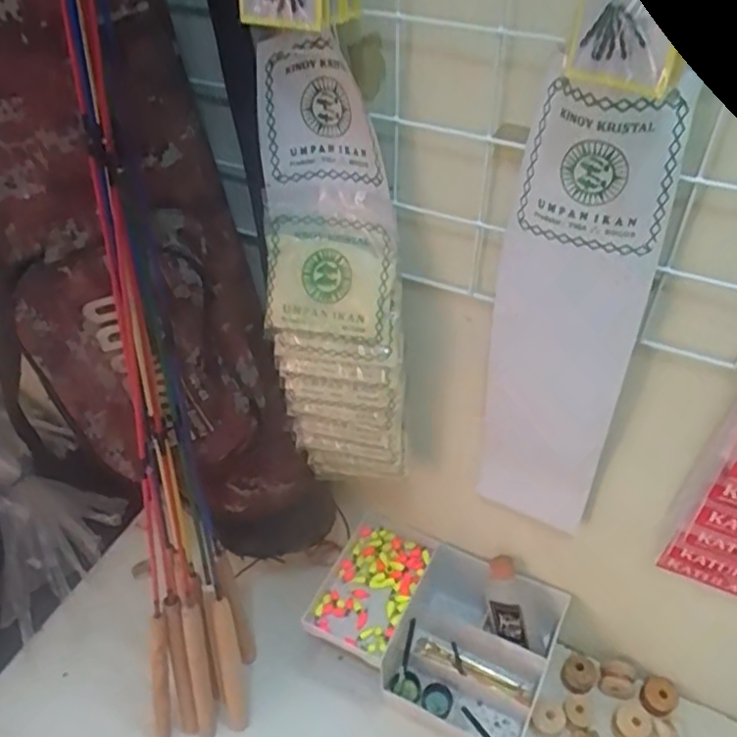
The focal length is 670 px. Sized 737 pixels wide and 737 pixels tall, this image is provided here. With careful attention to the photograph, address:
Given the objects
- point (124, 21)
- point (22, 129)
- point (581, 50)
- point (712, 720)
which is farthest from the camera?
point (712, 720)

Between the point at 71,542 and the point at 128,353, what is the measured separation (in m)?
0.433

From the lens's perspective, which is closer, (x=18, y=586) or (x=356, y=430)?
(x=356, y=430)

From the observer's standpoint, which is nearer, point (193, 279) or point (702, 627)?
point (193, 279)

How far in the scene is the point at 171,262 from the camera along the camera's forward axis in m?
0.448

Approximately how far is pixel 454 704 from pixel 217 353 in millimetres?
437

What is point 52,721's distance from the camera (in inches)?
27.03

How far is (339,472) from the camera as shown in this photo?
2.094ft

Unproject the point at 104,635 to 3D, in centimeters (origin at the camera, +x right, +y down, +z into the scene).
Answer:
(-29.9, 30.3, 75.9)

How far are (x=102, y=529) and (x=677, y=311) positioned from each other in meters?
0.700

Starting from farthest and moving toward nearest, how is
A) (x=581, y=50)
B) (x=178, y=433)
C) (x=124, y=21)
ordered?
(x=178, y=433) → (x=124, y=21) → (x=581, y=50)

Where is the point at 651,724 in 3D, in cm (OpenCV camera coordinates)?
(27.5, 34.7, 65.2)

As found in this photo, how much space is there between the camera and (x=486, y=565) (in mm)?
679

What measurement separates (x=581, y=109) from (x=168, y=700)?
2.005ft

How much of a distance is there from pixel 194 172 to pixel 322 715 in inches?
21.32

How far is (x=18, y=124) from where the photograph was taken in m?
0.441

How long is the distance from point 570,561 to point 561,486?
0.351 feet

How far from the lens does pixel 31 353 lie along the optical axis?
47.3 centimetres

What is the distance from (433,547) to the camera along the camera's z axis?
0.705m

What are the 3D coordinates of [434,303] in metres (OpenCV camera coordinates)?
(0.050, -0.049, 0.502)

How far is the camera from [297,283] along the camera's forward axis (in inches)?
18.92

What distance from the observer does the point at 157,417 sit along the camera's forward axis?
1.684 ft

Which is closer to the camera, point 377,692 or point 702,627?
point 702,627
